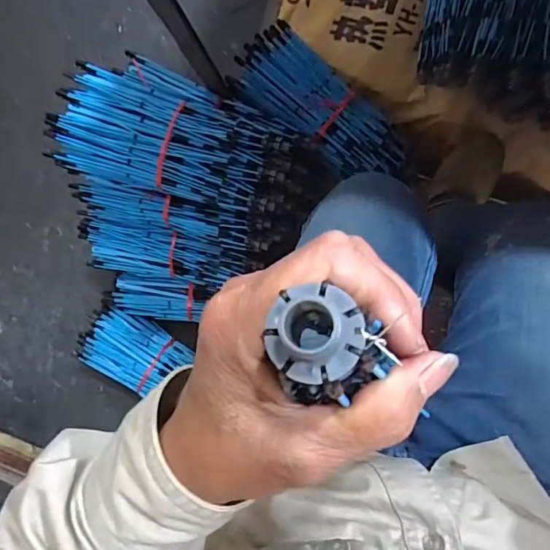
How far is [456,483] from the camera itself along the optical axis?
33.9 centimetres

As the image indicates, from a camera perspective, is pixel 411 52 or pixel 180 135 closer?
pixel 180 135

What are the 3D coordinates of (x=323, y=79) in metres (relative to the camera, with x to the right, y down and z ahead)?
(0.074, -0.298, 0.750)

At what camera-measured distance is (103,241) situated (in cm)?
81.4

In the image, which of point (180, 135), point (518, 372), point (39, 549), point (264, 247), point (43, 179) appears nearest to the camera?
point (39, 549)

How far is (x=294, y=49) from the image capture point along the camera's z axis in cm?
74.9

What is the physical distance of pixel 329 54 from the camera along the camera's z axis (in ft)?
2.579

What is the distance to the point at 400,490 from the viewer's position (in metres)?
0.315

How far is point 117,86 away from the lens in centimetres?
67.3

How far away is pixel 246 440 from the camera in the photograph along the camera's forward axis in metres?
0.159

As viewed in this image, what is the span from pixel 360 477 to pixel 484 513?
8.7 centimetres

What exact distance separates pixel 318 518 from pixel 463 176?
0.614 meters

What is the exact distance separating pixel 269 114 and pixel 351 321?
2.165 feet

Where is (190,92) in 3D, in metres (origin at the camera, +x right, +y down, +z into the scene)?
(-0.124, -0.269, 0.727)

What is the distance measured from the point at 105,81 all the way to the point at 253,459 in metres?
0.647

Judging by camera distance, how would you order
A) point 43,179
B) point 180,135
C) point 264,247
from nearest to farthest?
point 180,135 < point 264,247 < point 43,179

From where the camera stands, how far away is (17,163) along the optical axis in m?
1.034

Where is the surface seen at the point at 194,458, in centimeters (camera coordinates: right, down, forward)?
(-2.9, 6.5, 17.6)

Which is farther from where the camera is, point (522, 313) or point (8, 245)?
point (8, 245)

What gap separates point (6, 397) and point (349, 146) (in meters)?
0.864

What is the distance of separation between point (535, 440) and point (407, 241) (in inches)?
7.48

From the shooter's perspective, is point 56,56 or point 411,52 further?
point 56,56

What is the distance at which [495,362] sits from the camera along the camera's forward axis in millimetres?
425
